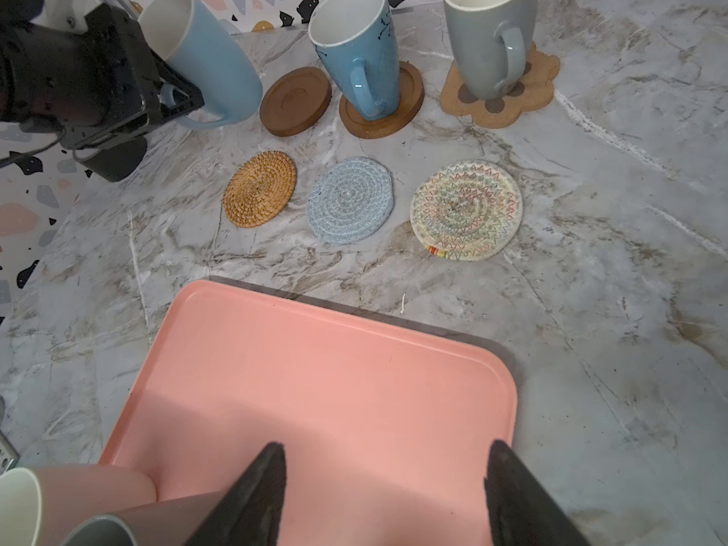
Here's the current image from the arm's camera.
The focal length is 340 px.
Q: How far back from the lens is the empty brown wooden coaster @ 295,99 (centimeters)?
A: About 47.5 centimeters.
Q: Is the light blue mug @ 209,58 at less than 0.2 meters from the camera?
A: no
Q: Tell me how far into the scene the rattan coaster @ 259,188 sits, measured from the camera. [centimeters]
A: I'd estimate 44.0 centimeters.
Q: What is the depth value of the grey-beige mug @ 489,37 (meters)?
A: Its depth is about 0.280 meters.
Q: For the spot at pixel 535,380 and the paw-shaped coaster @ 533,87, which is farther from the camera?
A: Probably the paw-shaped coaster @ 533,87.
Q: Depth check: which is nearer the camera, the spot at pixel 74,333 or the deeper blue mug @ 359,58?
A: It's the deeper blue mug @ 359,58.
